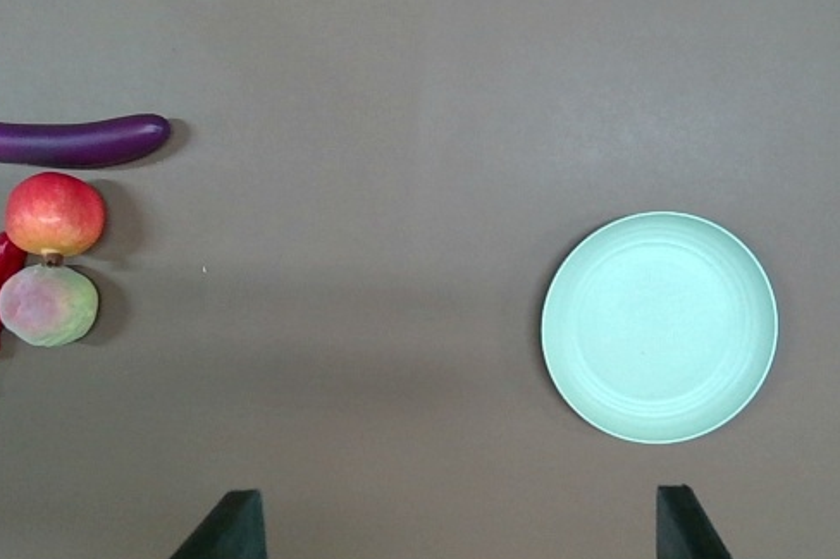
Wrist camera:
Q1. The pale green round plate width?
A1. Approx. 223 mm.

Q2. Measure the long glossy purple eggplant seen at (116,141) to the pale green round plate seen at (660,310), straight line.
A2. Approx. 539 mm.

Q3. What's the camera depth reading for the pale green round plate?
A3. Approx. 646 mm.

